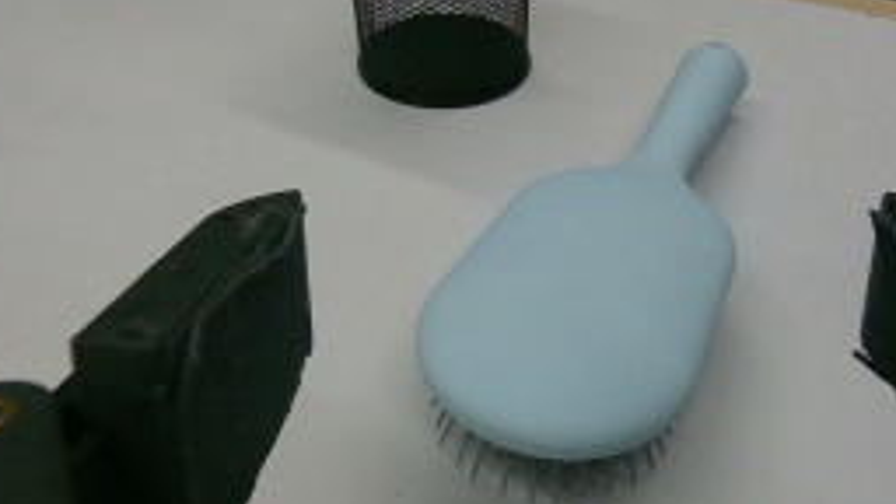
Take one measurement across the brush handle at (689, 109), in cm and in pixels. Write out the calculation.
Physical size ~ 2.3 cm
Endpoints: (666, 97), (719, 125)
Size in pixels = sqrt((719 - 666)**2 + (125 - 97)**2) = 60 px
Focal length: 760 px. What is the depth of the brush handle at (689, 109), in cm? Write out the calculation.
Depth = focal length * physical size / size in pixels = 760 * 2.3 / 60 = 29.1 cm
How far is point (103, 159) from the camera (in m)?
0.302
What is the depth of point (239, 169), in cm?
30.0
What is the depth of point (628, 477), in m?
0.202
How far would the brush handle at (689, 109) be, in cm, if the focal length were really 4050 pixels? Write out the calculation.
Depth = focal length * physical size / size in pixels = 4050 * 2.3 / 60 = 155.2 cm
